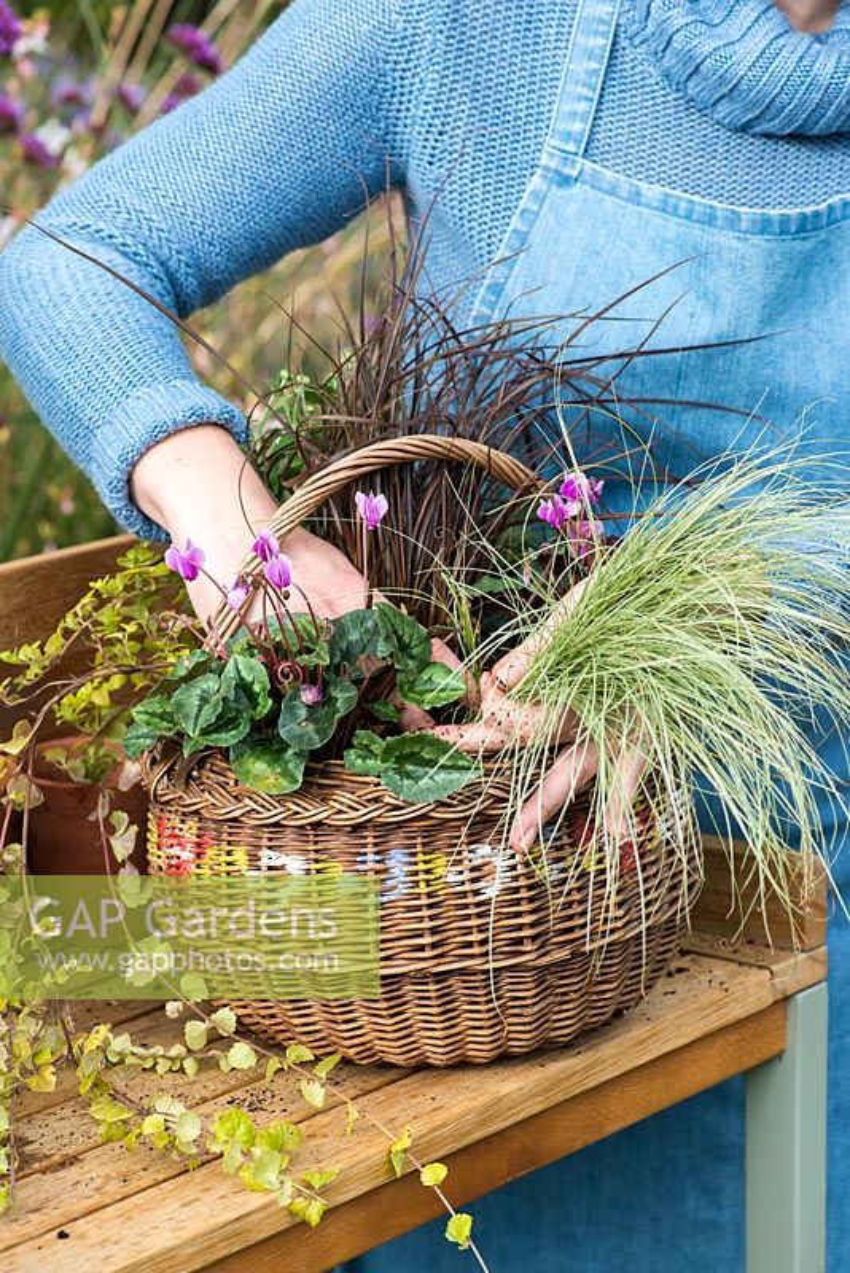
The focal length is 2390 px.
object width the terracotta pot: 0.10 m
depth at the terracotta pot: 1.64 m
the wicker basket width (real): 0.36 m
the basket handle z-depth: 1.41 m
